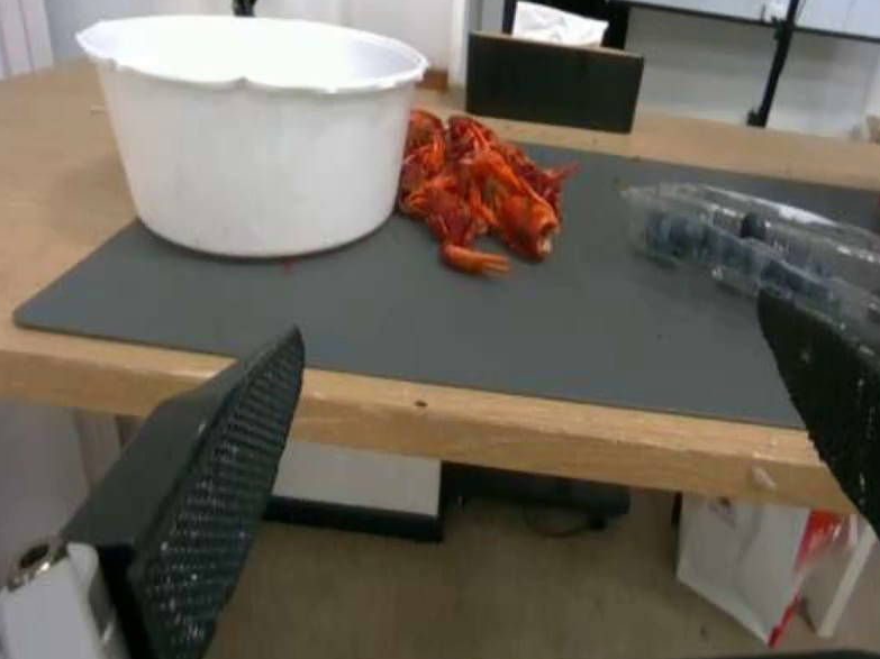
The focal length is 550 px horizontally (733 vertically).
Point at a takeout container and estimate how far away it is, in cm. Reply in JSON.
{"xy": [259, 127], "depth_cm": 30.8}
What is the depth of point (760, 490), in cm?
26.6
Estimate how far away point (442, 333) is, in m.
0.312
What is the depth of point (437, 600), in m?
1.097
